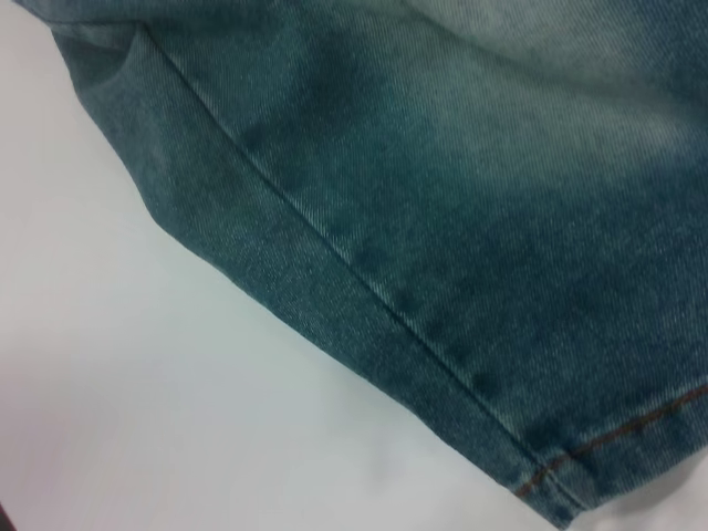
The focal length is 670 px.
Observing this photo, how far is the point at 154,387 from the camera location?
0.25 m

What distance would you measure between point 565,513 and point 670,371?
0.173ft

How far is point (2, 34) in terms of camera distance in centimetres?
29.3

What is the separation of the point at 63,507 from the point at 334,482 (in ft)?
0.37

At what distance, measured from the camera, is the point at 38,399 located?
270 mm

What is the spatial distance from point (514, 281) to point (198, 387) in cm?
12.1

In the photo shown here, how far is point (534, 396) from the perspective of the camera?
0.680 feet

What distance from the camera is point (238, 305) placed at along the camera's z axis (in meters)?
0.25

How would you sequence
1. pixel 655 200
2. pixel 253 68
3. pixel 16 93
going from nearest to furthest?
1. pixel 655 200
2. pixel 253 68
3. pixel 16 93

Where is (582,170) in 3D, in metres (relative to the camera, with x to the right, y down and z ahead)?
(0.068, -0.030, 0.208)

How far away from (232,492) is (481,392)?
0.10 m

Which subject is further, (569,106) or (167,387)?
(167,387)

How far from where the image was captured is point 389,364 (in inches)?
8.70

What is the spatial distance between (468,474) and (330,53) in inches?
5.78

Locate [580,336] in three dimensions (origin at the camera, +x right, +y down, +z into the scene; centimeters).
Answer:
(6.7, 2.1, 20.5)

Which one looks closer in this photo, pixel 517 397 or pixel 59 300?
pixel 517 397

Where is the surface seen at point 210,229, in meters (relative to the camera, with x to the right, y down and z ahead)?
(-0.053, -0.013, 0.235)

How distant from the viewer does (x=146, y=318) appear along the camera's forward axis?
0.846 feet

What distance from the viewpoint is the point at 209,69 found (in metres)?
0.24

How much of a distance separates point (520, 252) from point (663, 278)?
42 mm

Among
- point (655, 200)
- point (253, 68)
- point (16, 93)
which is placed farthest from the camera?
point (16, 93)

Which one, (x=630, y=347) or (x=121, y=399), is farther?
(x=121, y=399)

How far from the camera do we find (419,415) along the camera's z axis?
8.59 inches
